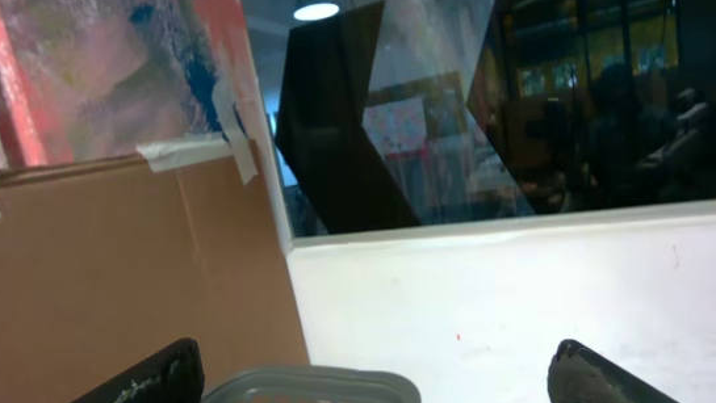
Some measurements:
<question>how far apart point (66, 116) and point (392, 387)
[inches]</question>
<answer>20.9 inches</answer>
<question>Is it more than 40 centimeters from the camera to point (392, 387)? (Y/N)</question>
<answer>Y.</answer>
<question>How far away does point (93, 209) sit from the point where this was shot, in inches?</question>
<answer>Point (93, 209) sits about 22.2 inches away.</answer>
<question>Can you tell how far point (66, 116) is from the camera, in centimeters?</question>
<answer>Its depth is about 55.9 centimeters.</answer>
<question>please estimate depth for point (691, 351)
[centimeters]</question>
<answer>Estimated at 63.5 centimeters.</answer>
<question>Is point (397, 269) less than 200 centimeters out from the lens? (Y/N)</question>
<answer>Y.</answer>
